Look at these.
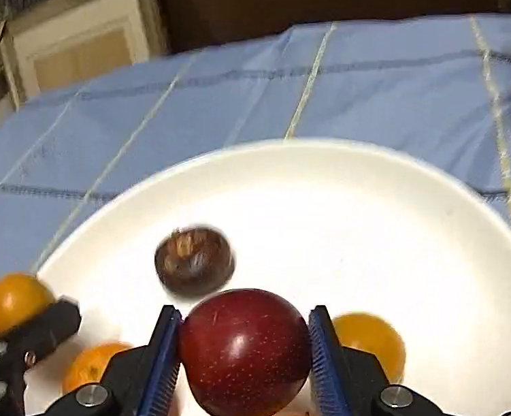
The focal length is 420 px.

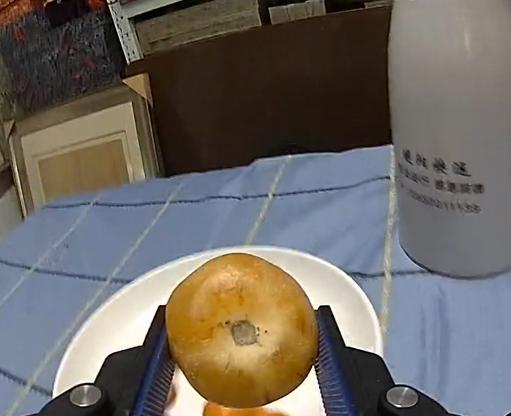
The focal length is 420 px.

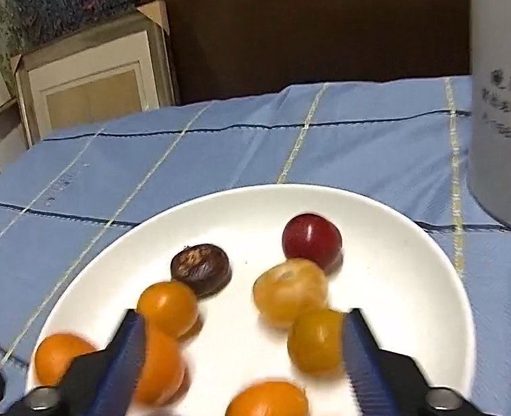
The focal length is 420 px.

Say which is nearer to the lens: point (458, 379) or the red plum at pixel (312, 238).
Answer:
point (458, 379)
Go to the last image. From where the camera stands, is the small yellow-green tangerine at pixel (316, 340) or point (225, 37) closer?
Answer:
the small yellow-green tangerine at pixel (316, 340)
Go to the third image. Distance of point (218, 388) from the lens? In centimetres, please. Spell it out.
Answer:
twenty-two centimetres
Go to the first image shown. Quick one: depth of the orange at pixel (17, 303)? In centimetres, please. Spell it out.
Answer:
sixteen centimetres
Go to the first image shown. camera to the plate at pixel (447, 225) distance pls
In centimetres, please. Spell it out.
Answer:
eighteen centimetres
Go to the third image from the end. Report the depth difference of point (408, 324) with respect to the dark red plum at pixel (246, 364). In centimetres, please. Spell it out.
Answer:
seven centimetres
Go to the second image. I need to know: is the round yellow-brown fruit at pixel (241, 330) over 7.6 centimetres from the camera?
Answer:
yes
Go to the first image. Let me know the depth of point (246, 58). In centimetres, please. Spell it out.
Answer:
forty-two centimetres
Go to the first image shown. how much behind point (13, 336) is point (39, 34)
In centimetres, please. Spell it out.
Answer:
ninety-six centimetres
